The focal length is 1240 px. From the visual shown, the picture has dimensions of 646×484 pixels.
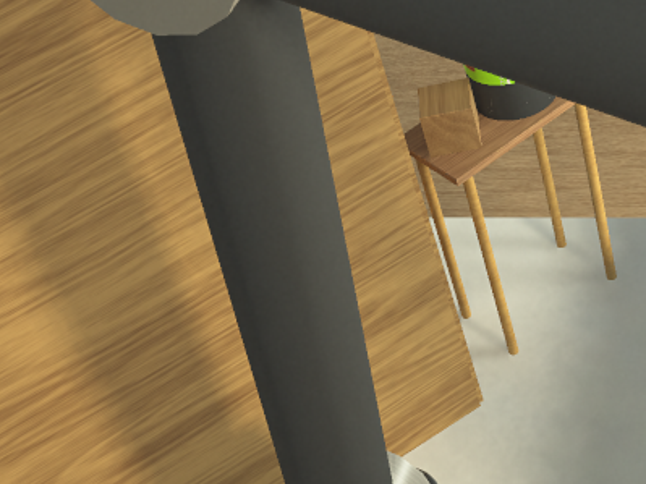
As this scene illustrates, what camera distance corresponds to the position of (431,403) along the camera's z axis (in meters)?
1.149

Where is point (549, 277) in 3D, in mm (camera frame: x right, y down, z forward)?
(230, 36, 1279)

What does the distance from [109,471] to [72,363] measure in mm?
120

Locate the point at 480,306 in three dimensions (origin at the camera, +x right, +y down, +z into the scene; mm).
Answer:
(159, 65, 1276)

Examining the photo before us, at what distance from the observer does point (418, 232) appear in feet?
3.378

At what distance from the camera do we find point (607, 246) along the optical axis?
4.013 feet

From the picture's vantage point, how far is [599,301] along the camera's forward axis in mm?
1238

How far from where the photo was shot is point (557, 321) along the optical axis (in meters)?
1.234

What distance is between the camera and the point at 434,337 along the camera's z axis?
3.625ft

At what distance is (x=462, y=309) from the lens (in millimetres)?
1261

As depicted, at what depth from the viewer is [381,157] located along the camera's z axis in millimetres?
969

